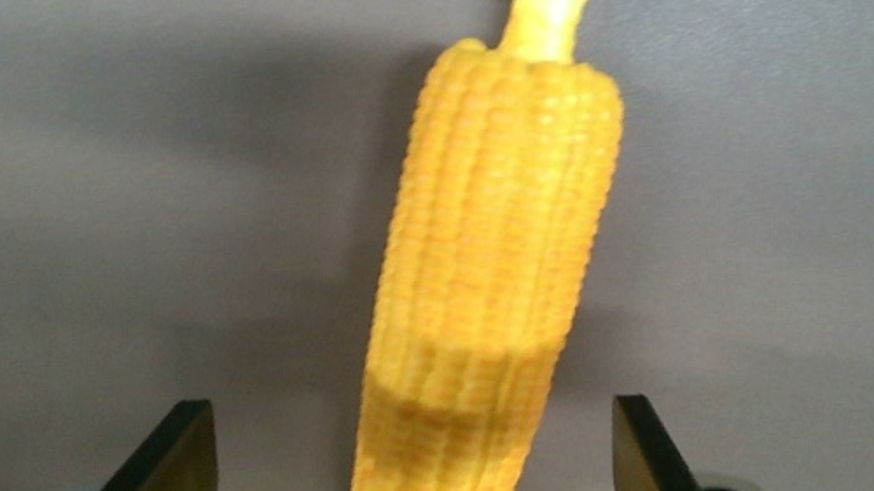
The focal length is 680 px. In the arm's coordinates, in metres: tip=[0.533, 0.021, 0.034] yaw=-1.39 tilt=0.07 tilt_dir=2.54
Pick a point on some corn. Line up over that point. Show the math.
Corn: at (513, 152)
Where the gripper would land: (416, 406)
Offset right in the image ≈ 0.024 m
Offset up in the image ≈ 0.063 m
Image right, in the arm's axes = (cos(yaw), sin(yaw)) = (cos(-1.39), sin(-1.39)) = (0.180, -0.984)
Image up, in the arm's axes = (-sin(yaw), cos(yaw)) = (0.984, 0.180)
Move = offset right × image right + offset up × image up = 0.024 × (0.180, -0.984) + 0.063 × (0.984, 0.180) = (0.066, -0.012) m
Target = tip + move = (0.533, 0.021) + (0.066, -0.012) = (0.599, 0.009) m
Length of the move = √(0.066² + (-0.012)²) = 0.067 m
Lined up already (within 0.02 m)? 0.067 ≥ 0.02, so no
